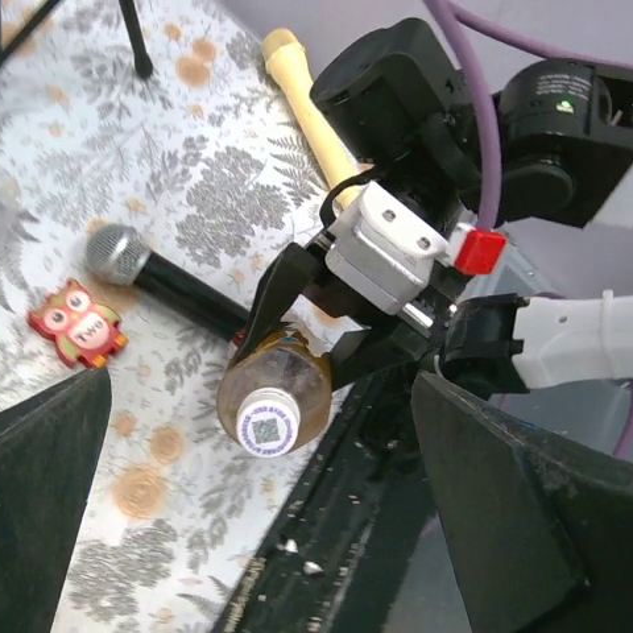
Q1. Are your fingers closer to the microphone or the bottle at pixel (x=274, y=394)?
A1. bottle

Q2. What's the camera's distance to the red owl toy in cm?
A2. 41.0

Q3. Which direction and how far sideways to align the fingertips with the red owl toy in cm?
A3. left: 14.6

